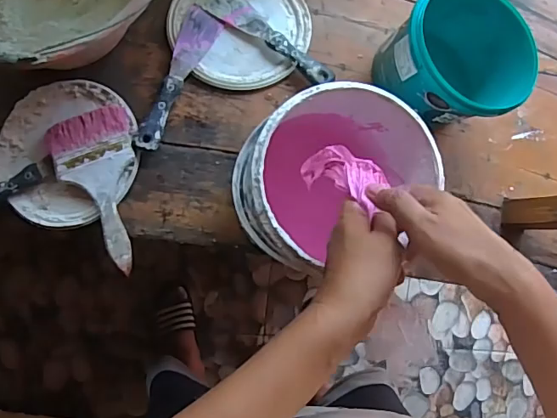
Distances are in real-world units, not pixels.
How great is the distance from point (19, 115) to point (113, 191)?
6.30 inches

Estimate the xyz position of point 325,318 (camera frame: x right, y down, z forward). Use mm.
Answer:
(33, 76, 361)

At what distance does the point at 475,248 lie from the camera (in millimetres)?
350

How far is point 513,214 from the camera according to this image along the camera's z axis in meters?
0.688

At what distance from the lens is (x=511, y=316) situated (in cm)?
34.5

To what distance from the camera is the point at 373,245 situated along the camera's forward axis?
1.264ft

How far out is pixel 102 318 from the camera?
127.9 cm

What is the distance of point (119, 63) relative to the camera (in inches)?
24.69

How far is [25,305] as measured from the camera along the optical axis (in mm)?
1222

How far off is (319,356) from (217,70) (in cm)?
41.3

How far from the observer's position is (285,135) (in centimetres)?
60.1

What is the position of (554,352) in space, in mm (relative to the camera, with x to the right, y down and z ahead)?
(198, 95, 326)

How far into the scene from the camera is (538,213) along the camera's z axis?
623mm

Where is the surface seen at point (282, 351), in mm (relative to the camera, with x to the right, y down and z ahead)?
(2, 98, 353)

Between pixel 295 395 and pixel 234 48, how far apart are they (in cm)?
45.0
